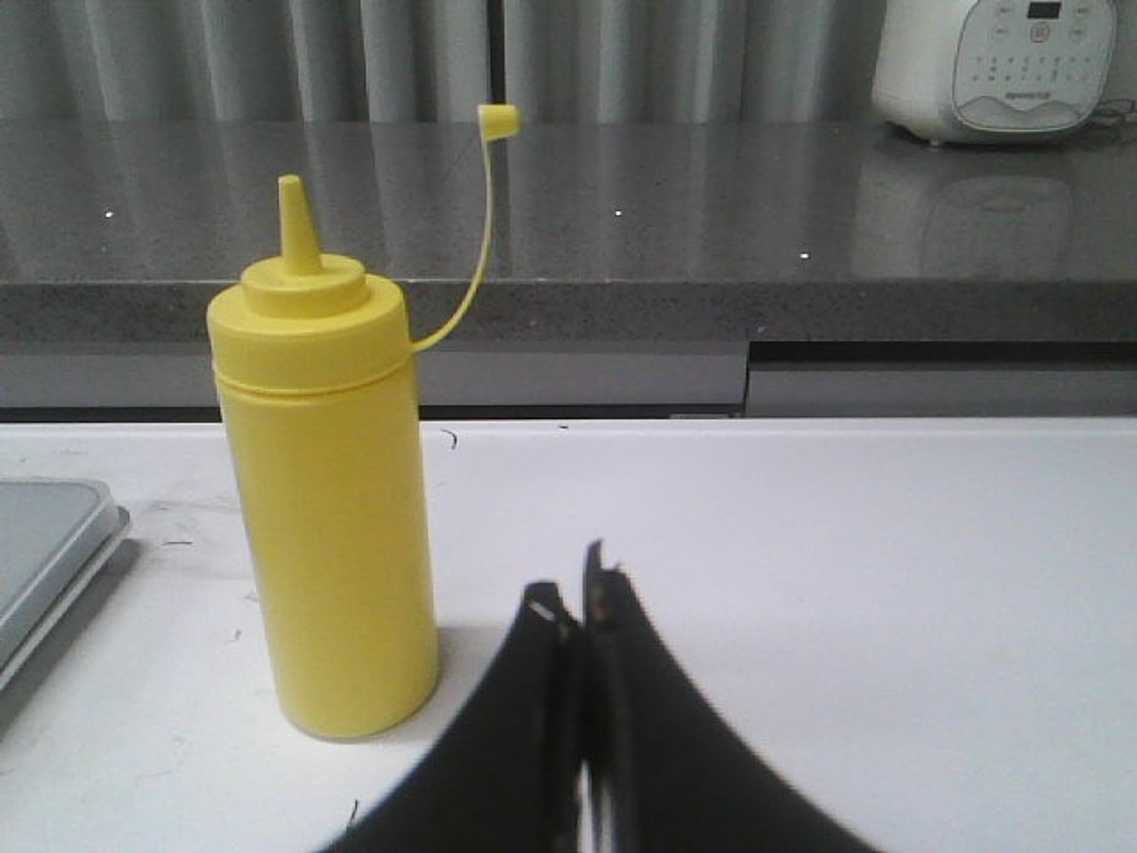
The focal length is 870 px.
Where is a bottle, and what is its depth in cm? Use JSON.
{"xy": [310, 338], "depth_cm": 26.2}
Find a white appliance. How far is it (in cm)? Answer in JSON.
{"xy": [969, 70], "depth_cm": 80.5}
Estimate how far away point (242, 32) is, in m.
1.04
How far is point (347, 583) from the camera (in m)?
0.30
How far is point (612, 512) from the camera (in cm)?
47.2
